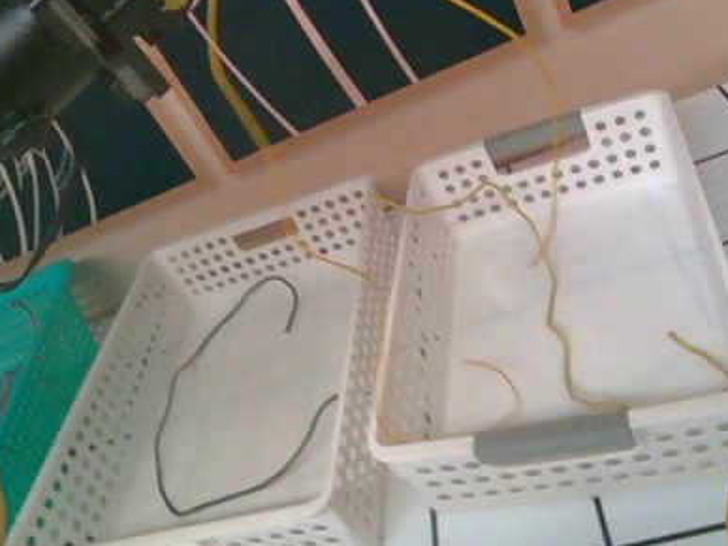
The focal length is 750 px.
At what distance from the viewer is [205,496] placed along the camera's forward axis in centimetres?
57.7

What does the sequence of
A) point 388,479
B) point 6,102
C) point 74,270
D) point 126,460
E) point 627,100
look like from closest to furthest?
point 6,102 < point 388,479 < point 627,100 < point 126,460 < point 74,270

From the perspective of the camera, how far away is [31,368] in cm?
64.7

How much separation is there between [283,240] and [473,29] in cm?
26.2

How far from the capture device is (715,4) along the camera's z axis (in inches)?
25.13

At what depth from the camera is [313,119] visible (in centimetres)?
70.9

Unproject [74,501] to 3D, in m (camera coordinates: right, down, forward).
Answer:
(-0.219, 0.172, 0.569)

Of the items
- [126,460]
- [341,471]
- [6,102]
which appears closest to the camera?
[6,102]

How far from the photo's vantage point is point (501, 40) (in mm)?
659

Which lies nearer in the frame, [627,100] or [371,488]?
[371,488]

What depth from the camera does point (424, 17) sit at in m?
0.65

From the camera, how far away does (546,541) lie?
43.4 centimetres

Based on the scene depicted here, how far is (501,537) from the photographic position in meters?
0.45

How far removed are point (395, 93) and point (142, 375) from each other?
1.149ft

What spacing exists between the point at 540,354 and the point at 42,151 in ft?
1.71

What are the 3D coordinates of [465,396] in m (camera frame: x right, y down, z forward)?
(0.071, 0.086, 0.534)

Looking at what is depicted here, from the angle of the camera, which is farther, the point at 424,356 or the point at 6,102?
the point at 424,356

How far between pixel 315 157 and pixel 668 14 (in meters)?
0.35

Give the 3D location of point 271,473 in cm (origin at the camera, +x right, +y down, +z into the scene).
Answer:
(-6.9, 14.8, 56.5)

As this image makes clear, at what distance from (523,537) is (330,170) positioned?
414 mm

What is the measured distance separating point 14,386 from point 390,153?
0.40 m

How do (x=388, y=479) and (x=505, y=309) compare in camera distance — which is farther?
(x=505, y=309)

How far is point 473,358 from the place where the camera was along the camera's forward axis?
1.826ft
